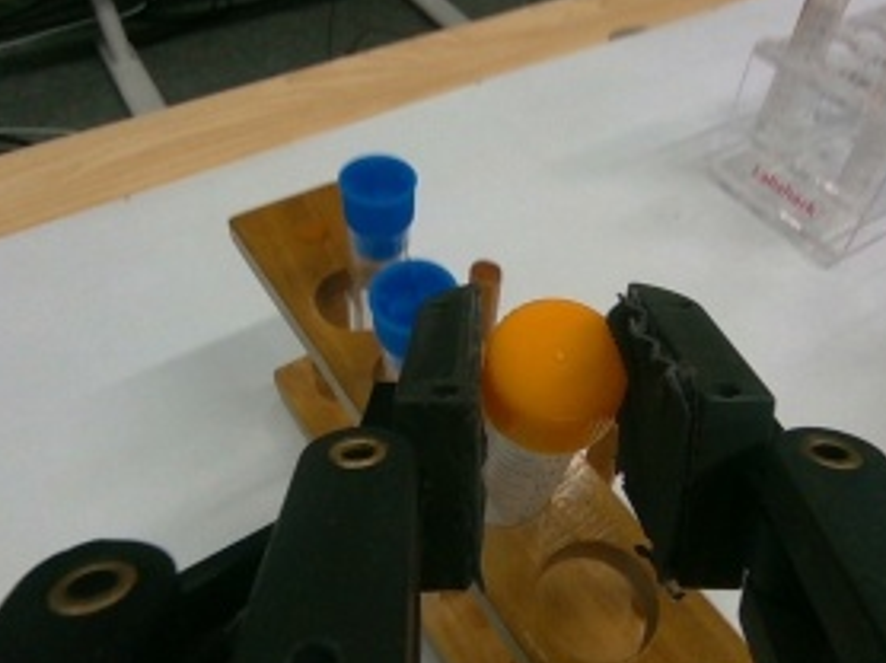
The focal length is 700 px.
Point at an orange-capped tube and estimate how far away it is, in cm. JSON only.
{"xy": [556, 380], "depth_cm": 8.3}
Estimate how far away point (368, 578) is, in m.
0.054
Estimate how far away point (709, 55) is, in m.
0.440
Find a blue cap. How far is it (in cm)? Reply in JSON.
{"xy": [409, 282], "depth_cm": 12.5}
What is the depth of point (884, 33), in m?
0.321
